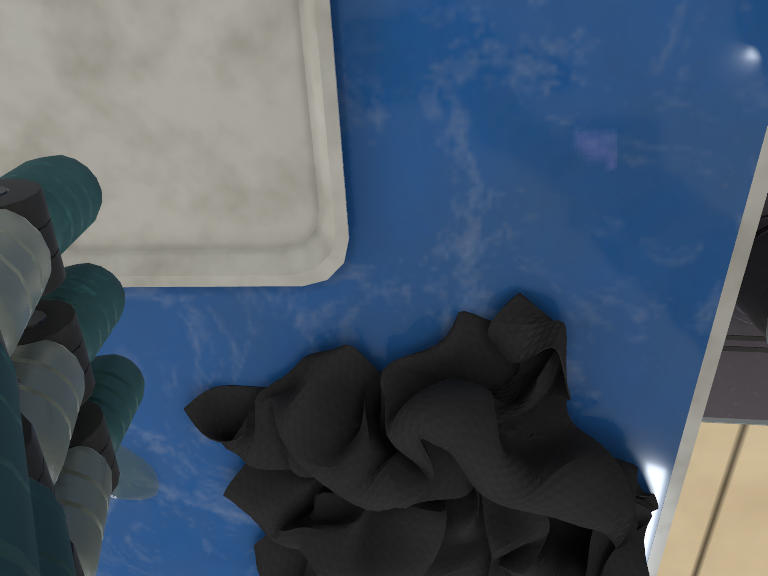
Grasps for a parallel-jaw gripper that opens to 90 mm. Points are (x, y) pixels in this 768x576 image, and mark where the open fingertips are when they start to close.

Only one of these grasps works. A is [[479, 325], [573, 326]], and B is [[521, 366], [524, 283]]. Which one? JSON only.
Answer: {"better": "A", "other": "blocked"}

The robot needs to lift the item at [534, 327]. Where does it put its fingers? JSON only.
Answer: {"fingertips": [[477, 305], [580, 343]]}

